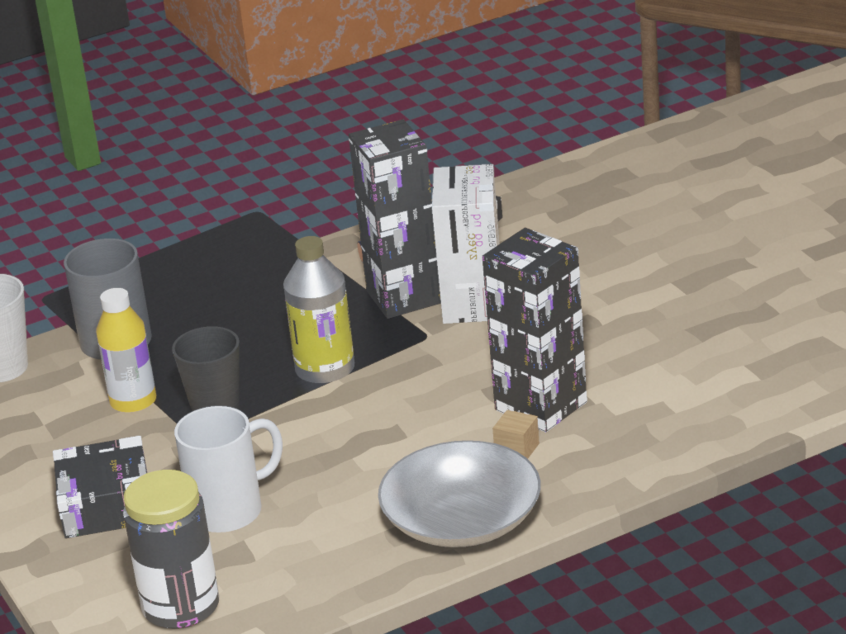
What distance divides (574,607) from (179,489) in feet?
4.449

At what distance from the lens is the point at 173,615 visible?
7.700 feet

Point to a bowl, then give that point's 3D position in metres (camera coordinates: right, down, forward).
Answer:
(459, 493), at (0.038, 0.182, 2.502)

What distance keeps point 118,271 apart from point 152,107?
2.335 metres

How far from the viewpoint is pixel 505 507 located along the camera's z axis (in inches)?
97.42

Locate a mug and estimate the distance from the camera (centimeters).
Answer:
(99,276), 271.5 centimeters

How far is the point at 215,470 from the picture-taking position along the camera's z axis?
8.019 ft

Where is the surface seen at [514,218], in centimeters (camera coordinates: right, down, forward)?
(11.2, -12.1, 296.6)

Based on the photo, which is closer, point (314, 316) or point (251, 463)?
point (251, 463)

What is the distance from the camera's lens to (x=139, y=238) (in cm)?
457.2

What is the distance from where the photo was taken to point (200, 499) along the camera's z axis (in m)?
2.325

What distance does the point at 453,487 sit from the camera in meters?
2.508

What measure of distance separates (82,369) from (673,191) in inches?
30.04

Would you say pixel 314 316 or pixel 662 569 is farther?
pixel 662 569

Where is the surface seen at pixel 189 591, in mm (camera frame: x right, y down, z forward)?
(-225, 264, 2336)

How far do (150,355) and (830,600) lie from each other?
4.038 ft

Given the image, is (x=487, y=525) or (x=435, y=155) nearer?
(x=487, y=525)

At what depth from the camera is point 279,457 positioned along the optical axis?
8.272 ft

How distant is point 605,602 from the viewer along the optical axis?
3566 mm
